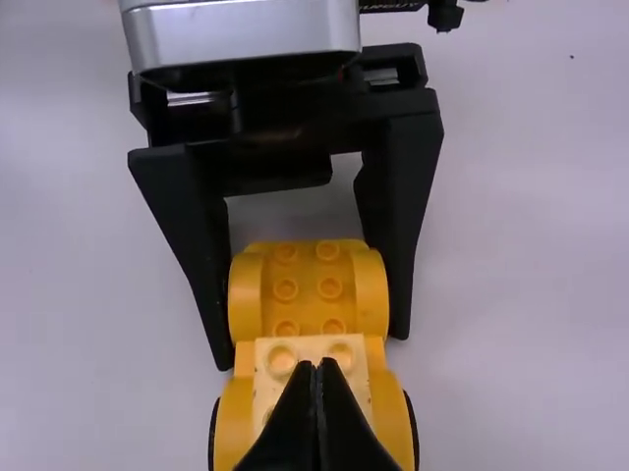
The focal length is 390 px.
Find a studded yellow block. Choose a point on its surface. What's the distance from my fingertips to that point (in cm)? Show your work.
Where the fingertips would meet: pixel (318, 381), depth ≈ 9.5 cm
Studded yellow block: pixel (324, 287), depth ≈ 14.1 cm
Forward = object depth - fingertip depth = 14.1 - 9.5 = 4.6 cm
Right of the fingertips ≈ 0.3 cm
Down from the fingertips ≈ -1.8 cm
Straight-line distance = √(forward² + right² + down²) = √(4.6² + 0.3² + (-1.8)²) = 4.9 cm
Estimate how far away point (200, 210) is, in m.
0.122
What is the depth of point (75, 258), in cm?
17.6
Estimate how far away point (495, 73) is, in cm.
26.0
